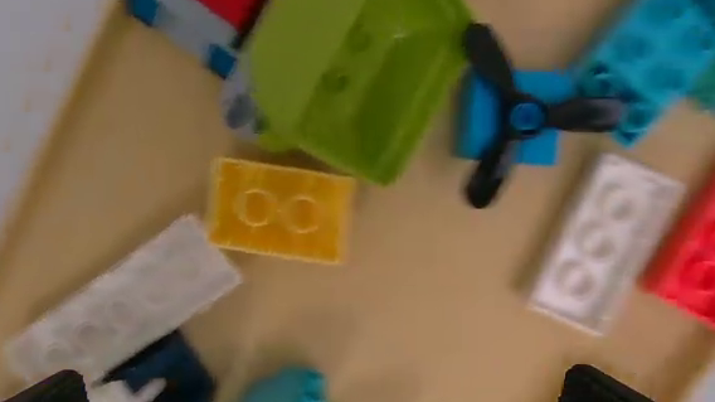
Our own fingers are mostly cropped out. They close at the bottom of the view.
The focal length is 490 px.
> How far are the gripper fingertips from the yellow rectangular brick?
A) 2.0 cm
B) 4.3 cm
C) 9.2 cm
C)
